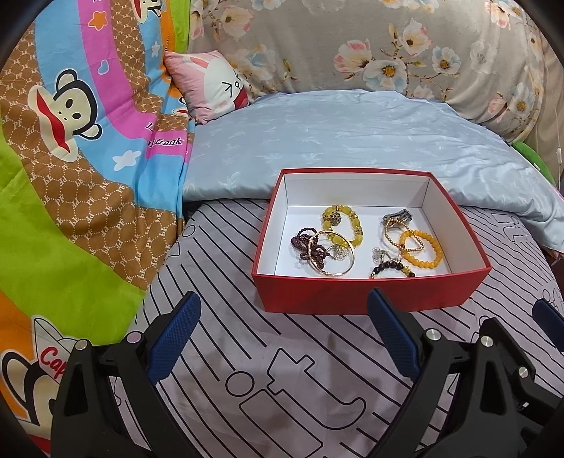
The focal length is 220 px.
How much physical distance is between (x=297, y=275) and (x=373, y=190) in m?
0.171

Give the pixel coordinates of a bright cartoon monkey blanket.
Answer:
(71, 159)

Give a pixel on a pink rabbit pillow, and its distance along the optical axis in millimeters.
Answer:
(208,85), 654 millimeters

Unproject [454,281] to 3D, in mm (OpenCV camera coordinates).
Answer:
(153, 46, 143)

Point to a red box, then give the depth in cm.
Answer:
(363, 293), 16.3 cm

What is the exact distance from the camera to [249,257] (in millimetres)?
267

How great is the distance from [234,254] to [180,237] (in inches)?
4.24

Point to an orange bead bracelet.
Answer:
(421, 249)

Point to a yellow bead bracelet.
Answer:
(343,226)

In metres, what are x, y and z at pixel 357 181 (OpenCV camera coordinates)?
(0.108, -0.067, 0.294)

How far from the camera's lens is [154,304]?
0.220 meters

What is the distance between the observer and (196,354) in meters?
0.176

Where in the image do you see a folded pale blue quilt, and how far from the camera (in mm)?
(353, 141), 432 mm

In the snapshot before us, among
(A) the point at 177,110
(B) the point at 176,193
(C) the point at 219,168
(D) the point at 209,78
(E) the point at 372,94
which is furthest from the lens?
(E) the point at 372,94

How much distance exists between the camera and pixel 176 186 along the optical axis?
351 mm

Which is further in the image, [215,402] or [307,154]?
[307,154]

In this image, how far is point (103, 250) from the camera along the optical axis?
0.254 metres

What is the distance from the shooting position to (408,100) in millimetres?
743

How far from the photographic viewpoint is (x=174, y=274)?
0.256 metres

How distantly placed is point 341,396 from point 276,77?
3.682ft

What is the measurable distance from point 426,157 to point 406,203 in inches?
6.30

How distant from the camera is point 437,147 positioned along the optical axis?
0.407 meters

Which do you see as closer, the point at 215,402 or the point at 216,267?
the point at 215,402
